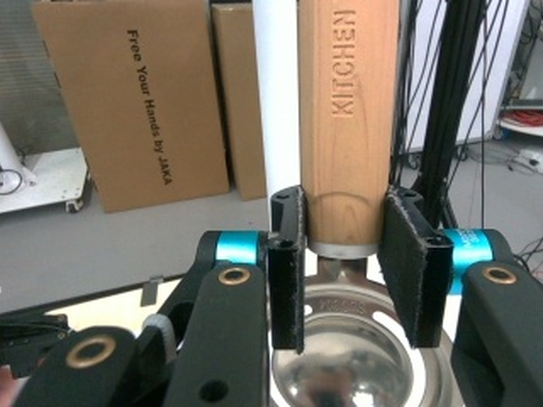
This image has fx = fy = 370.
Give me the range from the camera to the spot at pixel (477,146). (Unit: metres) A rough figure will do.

2.25 m

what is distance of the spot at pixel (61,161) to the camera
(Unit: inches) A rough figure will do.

90 in

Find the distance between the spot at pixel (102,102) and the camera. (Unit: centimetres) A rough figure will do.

165 cm

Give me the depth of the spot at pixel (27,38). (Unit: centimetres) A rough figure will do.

220 cm

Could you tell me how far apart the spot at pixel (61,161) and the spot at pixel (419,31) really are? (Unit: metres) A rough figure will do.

2.07 m

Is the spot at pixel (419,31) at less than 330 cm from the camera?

Yes

